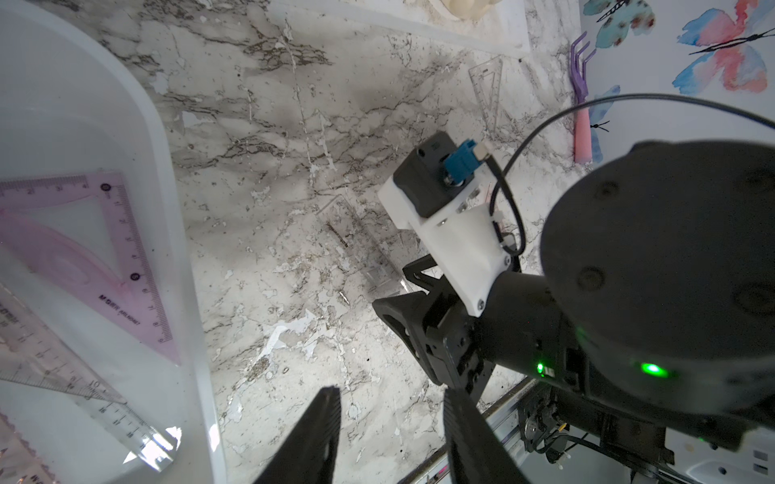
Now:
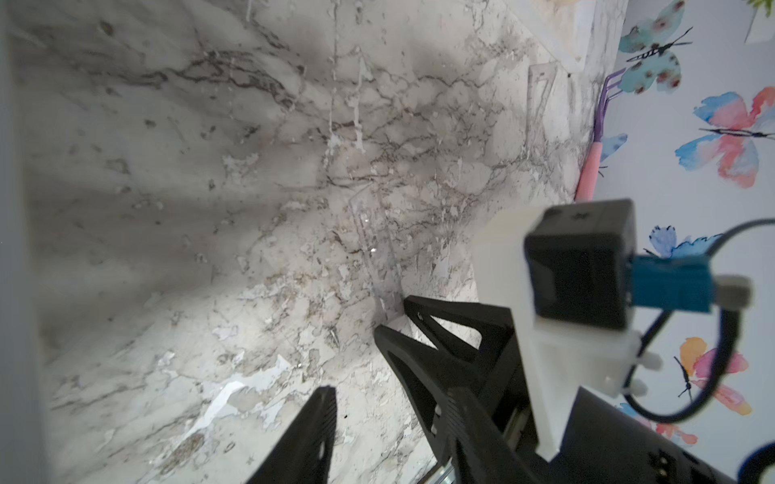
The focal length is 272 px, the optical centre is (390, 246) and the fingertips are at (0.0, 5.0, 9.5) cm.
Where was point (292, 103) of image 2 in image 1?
[283, 153]
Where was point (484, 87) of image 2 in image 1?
[426, 99]
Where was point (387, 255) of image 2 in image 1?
[372, 236]
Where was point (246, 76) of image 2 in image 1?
[255, 147]
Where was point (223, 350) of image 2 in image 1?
[270, 304]
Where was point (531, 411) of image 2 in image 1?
[454, 294]
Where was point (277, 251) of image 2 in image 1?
[291, 241]
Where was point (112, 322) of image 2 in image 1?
[211, 287]
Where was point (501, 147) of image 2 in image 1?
[459, 137]
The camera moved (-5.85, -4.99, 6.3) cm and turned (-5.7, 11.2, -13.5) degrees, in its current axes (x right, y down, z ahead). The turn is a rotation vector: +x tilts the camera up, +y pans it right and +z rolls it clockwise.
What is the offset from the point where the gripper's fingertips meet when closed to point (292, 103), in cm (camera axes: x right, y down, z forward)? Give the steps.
In image 1: (283, 153)
Lens distortion: small
With the camera's turn undone = (283, 153) rotated by (5.7, -11.2, 13.5) degrees = (242, 78)
Disparity in x = 242 - 292 = -50 px
Pixels from centre = 242 - 390 = -148 px
Depth = (focal length * move right - pixels from centre * move ahead) / disparity = (272 * (-5.85) - (-148) * 6.3) / (-50) = (-1591.2 - (-932.4)) / (-50) = -658.8 / (-50) = 13.2 cm
Right of the camera ≈ -4.8 cm
Down from the camera ≈ -6.5 cm
From the fingertips = (right, down, depth) - fingertips = (-4.8, -6.5, 13.2) - (0.0, 5.0, 9.5) = (-4.8, -11.5, 3.7) cm
Between the fingers? no
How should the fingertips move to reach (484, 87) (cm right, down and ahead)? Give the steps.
In image 1: (426, 99)
Lens distortion: small
With the camera's turn undone = (426, 99) rotated by (5.7, -11.2, 13.5) degrees = (411, 72)
Disparity in x = 411 - 484 = -73 px
Pixels from centre = 411 - 390 = 21 px
Depth = (focal length * move right - pixels from centre * move ahead) / disparity = (272 * (-5.85) - 21 * 6.3) / (-73) = (-1591.2 - 132.3) / (-73) = -1723.5 / (-73) = 23.6 cm
Right of the camera ≈ 8.2 cm
Down from the camera ≈ -13.0 cm
From the fingertips = (right, down, depth) - fingertips = (8.2, -13.0, 23.6) - (0.0, 5.0, 9.5) = (8.2, -18.0, 14.1) cm
Between the fingers? no
